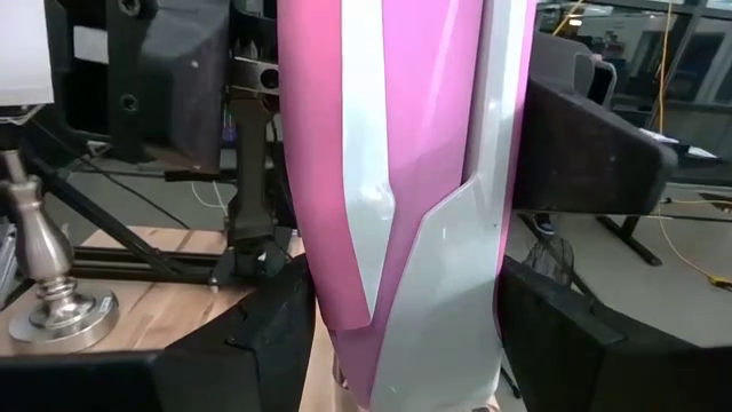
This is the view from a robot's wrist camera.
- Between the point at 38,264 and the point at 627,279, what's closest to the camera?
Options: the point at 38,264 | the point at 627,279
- the point at 38,264
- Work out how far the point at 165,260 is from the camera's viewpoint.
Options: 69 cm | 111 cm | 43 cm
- 69 cm
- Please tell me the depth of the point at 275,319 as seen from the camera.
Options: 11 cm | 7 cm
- 7 cm
